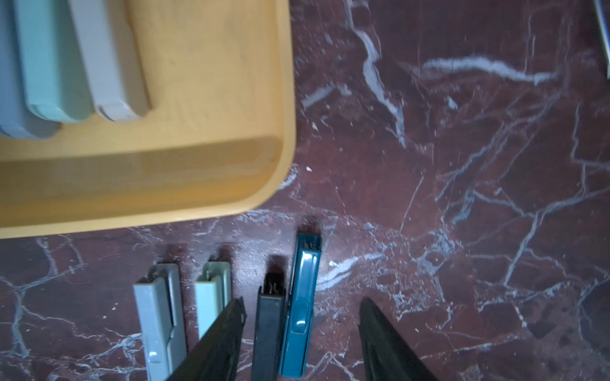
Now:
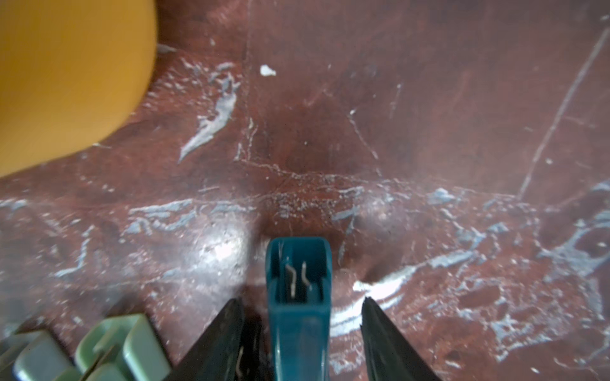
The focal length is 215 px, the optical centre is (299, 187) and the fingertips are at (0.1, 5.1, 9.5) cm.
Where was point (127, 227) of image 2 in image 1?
[237, 217]
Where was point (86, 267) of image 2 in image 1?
[211, 233]
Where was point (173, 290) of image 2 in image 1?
[246, 251]
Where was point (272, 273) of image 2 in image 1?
[299, 242]
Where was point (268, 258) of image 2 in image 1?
[298, 237]
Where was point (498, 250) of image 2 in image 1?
[393, 255]
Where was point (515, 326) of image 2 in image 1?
[404, 299]
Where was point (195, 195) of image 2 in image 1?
[270, 208]
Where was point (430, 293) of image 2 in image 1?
[364, 272]
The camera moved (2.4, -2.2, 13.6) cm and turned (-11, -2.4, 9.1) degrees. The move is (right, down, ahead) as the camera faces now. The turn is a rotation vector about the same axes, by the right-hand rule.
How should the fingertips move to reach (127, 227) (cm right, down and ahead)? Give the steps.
Match in image 1: (237, 217)
Lens distortion: small
Corrected for the turn = (237, 217) rotated by (11, 2.4, -9.1) degrees = (249, 184)
Disparity in x = 249 - 127 = 122 px
Pixels from centre = 249 - 299 = -50 px
Depth = (focal length * move right - pixels from centre * move ahead) / disparity = (215 * 2.4 - (-50) * 13.6) / 122 = (516 - (-680)) / 122 = 1196 / 122 = 9.8 cm
Right of the camera = (x - centre x) * depth / focal length = (127 - 299) * 9.8 / 215 = -7.8 cm
Down from the camera = (y - centre y) * depth / focal length = (227 - 187) * 9.8 / 215 = 1.8 cm
From the fingertips = (right, down, depth) - fingertips = (-7.8, 1.8, 9.8) - (0.1, 5.1, 9.5) = (-7.9, -3.3, 0.3) cm
Between the fingers? no
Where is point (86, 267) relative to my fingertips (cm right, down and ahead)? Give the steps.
Match in image 1: (211, 233)
Lens distortion: small
Corrected for the turn = (211, 233) rotated by (11, 2.4, -9.1) degrees = (228, 203)
Disparity in x = 228 - 86 = 142 px
Pixels from centre = 228 - 299 = -71 px
Depth = (focal length * move right - pixels from centre * move ahead) / disparity = (215 * 2.4 - (-71) * 13.6) / 142 = (516 - (-965.6)) / 142 = 1481.6 / 142 = 10.4 cm
Right of the camera: about -10.3 cm
Down from the camera: about 3.7 cm
From the fingertips = (right, down, depth) - fingertips = (-10.3, 3.7, 10.4) - (0.1, 5.1, 9.5) = (-10.4, -1.4, 0.9) cm
Between the fingers? no
